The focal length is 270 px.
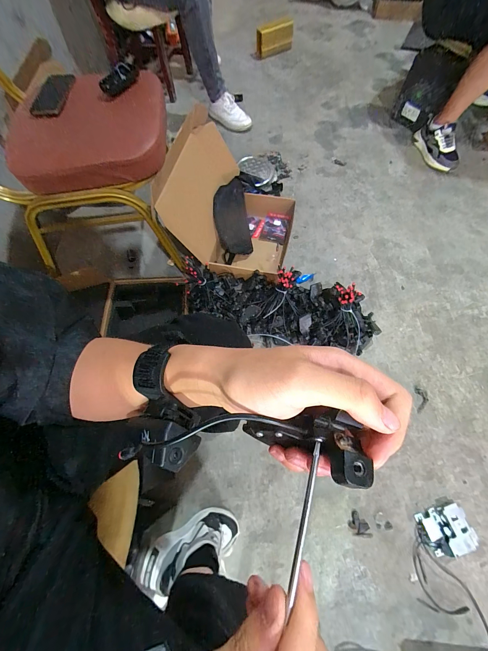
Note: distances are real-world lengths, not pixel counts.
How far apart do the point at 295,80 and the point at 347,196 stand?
477mm

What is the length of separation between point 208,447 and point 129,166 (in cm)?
76.9

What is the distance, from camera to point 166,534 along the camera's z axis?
585 millimetres

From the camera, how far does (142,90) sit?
2.019ft

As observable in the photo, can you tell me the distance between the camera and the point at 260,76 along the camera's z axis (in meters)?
1.011

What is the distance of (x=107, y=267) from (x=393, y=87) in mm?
1229

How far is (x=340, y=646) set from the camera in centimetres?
60.2

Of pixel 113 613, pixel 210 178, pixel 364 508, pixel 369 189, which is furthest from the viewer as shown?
pixel 369 189

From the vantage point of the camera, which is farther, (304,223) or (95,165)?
(304,223)

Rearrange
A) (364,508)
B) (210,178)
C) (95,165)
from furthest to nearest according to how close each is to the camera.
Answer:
1. (210,178)
2. (364,508)
3. (95,165)

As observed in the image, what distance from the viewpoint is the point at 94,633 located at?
291mm

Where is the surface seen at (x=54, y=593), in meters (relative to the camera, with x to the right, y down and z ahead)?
(-0.220, 0.310, 0.311)

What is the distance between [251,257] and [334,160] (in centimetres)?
50.6

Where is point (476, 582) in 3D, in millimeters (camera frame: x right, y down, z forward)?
(533, 587, 614)

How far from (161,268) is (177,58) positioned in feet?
2.317

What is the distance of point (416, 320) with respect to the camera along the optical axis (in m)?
0.882

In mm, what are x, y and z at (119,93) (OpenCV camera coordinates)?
(-281, -524, 605)

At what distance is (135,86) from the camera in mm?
603

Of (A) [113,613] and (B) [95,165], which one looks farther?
(B) [95,165]

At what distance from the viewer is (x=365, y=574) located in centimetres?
65.1

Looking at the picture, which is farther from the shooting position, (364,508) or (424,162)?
(424,162)

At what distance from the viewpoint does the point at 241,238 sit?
3.456 ft

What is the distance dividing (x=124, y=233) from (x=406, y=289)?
1047 millimetres
